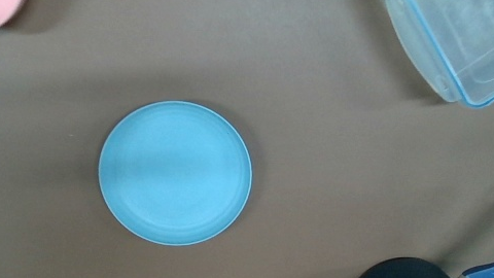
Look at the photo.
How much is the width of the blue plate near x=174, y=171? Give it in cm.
20.4 cm
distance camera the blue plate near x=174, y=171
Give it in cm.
53.9 cm
